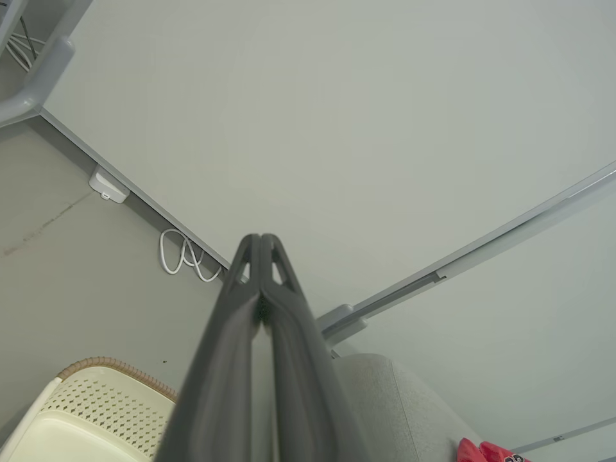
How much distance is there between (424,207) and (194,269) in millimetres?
615

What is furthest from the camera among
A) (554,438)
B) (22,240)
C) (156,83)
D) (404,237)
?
(554,438)

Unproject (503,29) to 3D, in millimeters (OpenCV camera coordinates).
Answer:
(357, -369, 590)

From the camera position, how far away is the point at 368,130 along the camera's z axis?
0.679 metres

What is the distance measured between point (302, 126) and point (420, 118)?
0.800ft

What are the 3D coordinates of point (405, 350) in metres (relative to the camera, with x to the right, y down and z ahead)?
(0.314, 0.388, 1.074)

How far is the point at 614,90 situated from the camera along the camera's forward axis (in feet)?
2.151

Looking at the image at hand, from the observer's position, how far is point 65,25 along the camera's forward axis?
52.7 cm

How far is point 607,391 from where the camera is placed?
1.201 m

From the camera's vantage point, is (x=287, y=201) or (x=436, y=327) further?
(x=436, y=327)

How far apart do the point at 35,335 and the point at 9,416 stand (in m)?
0.119

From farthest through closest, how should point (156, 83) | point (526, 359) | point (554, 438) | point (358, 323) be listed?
point (554, 438), point (526, 359), point (358, 323), point (156, 83)

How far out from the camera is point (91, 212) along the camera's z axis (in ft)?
2.161

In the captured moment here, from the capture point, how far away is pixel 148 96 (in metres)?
0.612

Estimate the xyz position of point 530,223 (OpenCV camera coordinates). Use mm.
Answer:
(545, -19, 828)

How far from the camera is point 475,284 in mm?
925

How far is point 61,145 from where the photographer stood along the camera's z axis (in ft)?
2.248

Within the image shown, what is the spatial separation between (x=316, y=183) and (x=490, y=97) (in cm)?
38.7

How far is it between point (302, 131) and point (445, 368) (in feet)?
3.096

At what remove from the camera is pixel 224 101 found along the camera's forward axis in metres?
0.627

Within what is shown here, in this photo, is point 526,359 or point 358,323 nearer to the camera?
point 358,323

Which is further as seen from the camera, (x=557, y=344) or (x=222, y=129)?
(x=557, y=344)

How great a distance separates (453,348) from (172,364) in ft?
2.856
